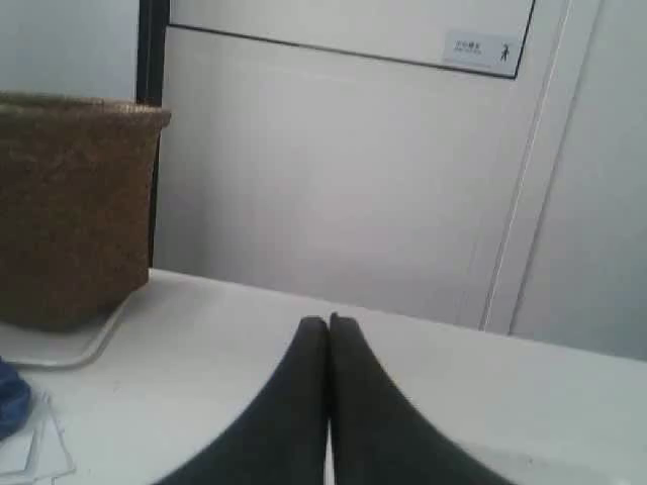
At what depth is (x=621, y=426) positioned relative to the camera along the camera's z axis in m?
0.559

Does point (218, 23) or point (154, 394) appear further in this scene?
point (218, 23)

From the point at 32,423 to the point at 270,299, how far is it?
1.204 ft

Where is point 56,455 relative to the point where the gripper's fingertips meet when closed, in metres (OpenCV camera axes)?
(-0.207, 0.150, 0.269)

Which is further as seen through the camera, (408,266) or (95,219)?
(408,266)

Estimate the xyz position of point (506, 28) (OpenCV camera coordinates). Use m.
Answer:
(0.359, -0.371, 0.975)

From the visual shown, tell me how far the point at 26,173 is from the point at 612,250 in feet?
3.381

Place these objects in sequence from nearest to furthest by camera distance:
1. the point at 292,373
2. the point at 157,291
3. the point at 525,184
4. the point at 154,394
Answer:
the point at 292,373
the point at 154,394
the point at 157,291
the point at 525,184

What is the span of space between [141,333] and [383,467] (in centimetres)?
58.0

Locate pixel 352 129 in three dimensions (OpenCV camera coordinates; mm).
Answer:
(65, -192, 1056)

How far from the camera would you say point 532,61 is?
976mm

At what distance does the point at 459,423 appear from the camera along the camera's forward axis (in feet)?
1.692

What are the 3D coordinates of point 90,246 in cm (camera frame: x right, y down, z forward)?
(-25.6, 2.9, 55.4)

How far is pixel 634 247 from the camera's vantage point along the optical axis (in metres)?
1.012

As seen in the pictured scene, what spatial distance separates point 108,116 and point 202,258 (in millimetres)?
693

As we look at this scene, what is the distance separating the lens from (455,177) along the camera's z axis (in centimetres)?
104.1

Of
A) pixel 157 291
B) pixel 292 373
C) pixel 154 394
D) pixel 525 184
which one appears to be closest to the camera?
pixel 292 373

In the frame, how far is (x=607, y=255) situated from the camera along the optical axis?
1025 millimetres

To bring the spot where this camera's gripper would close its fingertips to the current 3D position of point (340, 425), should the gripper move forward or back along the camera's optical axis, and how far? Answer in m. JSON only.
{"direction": "back", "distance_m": 0.043}

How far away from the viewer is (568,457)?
491mm

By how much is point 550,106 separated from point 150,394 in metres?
0.883

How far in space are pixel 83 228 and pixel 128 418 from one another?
212 millimetres

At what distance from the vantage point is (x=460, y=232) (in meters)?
1.064

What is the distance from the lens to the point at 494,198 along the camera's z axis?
103.6 centimetres

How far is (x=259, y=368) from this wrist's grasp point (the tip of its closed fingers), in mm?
463

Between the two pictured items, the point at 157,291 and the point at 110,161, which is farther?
the point at 157,291

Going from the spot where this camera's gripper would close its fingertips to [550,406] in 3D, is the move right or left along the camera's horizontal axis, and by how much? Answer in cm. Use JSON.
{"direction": "right", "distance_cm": 26.0}
